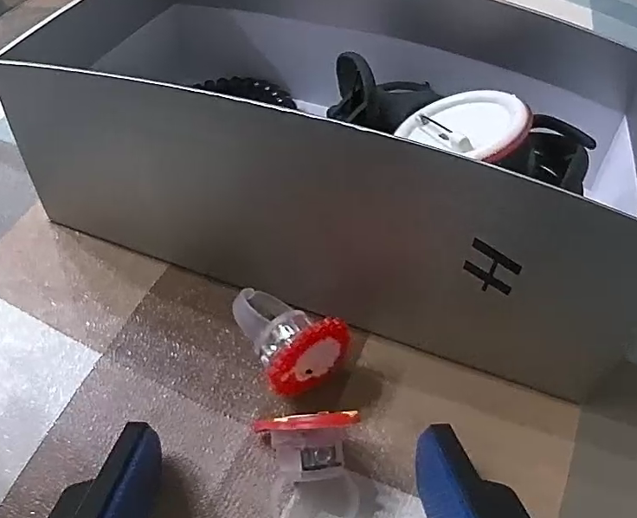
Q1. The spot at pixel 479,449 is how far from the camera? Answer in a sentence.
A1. Looking through the camera, the spot at pixel 479,449 is about 12.4 cm away.

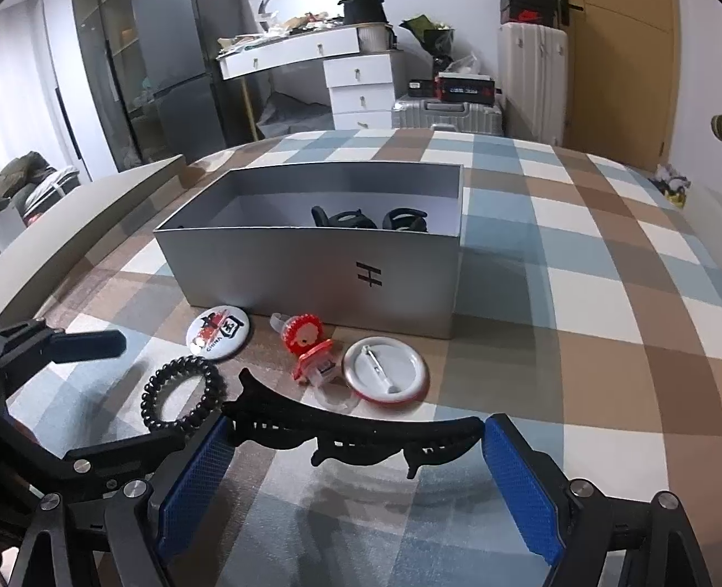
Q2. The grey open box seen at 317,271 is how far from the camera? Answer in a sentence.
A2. Looking through the camera, the grey open box seen at 317,271 is about 17.1 cm away.

